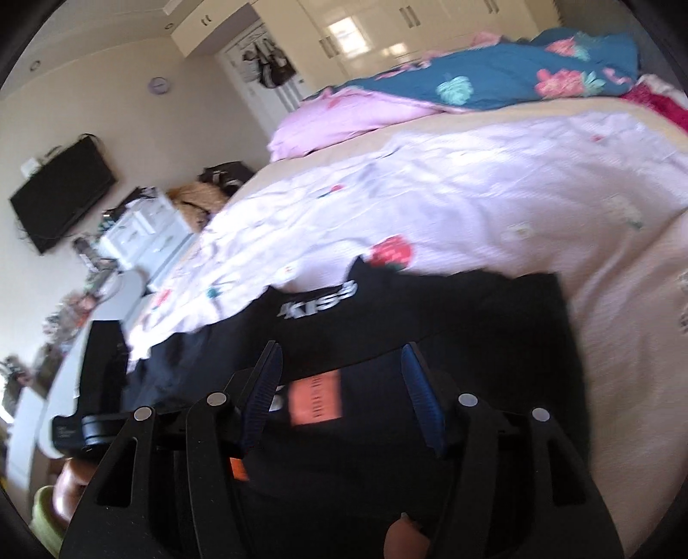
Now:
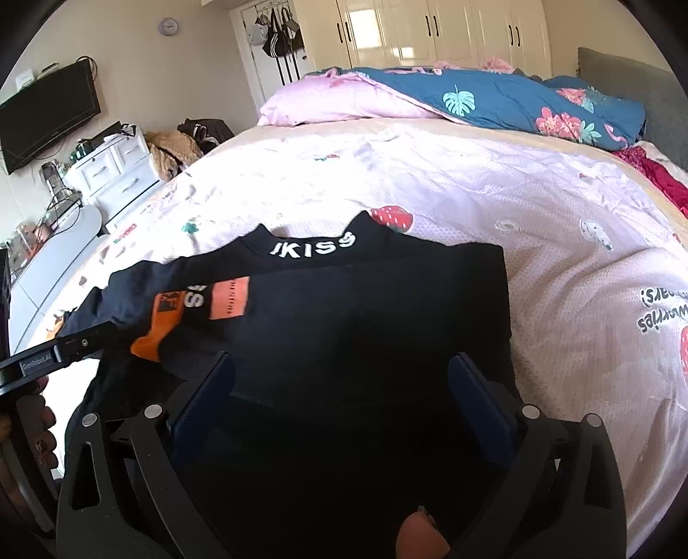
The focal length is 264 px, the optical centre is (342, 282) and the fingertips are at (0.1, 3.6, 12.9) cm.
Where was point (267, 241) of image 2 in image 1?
[277, 301]
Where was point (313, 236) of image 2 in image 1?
[319, 287]
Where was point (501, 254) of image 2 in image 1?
[503, 281]
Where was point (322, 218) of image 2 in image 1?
[328, 264]
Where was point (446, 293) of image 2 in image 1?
[444, 338]
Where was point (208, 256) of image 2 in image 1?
[229, 322]
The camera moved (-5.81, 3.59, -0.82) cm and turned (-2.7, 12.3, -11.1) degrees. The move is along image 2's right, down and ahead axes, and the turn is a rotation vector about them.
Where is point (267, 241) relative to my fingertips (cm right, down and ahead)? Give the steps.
Match in image 1: (277, 301)
Lens distortion: small
Without the rotation = (277, 301) rotated by (2.7, -12.3, 11.1) degrees = (211, 270)
Parallax in x = 211 - 267 = -56 px
Pixels from centre = 211 - 342 = -131 px
Depth = (focal length · move right - pixels from centre · move ahead) / parallax = (264 · (-5.81) - (-131) · (-0.82)) / (-56) = (-1533.84 - 107.42) / (-56) = -1641.26 / (-56) = 29.3 cm
Right of the camera ≈ -8.6 cm
Down from the camera ≈ -4.8 cm
From the fingertips = (right, down, depth) - fingertips = (-8.6, -4.8, 29.3) - (0.1, 3.6, 12.9) = (-8.7, -8.4, 16.4) cm
Between the fingers? no
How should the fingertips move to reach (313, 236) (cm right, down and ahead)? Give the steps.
Match in image 1: (319, 287)
Lens distortion: small
Without the rotation = (319, 287) rotated by (2.7, -12.3, 11.1) degrees = (261, 264)
Parallax in x = 261 - 313 = -52 px
Pixels from centre = 261 - 342 = -81 px
Depth = (focal length · move right - pixels from centre · move ahead) / parallax = (264 · (-5.81) - (-81) · (-0.82)) / (-52) = (-1533.84 - 66.42) / (-52) = -1600.26 / (-52) = 30.8 cm
Right of the camera = (x - centre x) · depth / focal length = (313 - 342) · 30.8 / 264 = -3.4 cm
Down from the camera = (y - centre y) · depth / focal length = (236 - 282) · 30.8 / 264 = -5.4 cm
From the fingertips = (right, down, depth) - fingertips = (-3.4, -5.4, 30.8) - (0.1, 3.6, 12.9) = (-3.5, -9.0, 17.9) cm
Between the fingers? no
